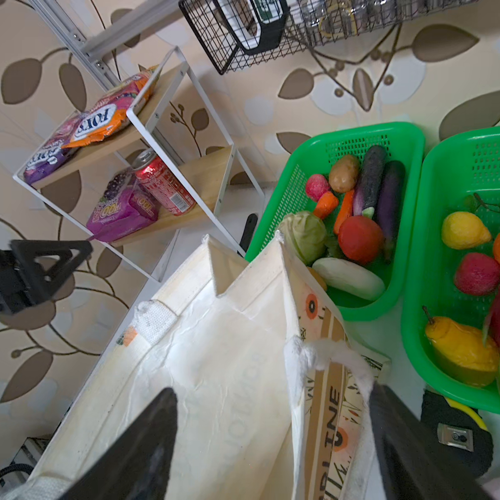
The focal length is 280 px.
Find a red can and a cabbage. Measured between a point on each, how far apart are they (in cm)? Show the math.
Red can: pixel (154, 176), depth ≈ 47.3 cm
Cabbage: pixel (302, 228), depth ≈ 48.1 cm
Gap across the image ≈ 26.4 cm
Depth gap = 48.1 − 47.3 = 0.8 cm
Total distance = √(gap across the image² + depth gap²) = √(26.4² + 0.8²) = 26.4 cm
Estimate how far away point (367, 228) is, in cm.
45.1
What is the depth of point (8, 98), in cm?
56.4
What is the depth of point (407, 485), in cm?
6.0
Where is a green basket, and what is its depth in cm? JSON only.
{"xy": [482, 160], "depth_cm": 44.6}
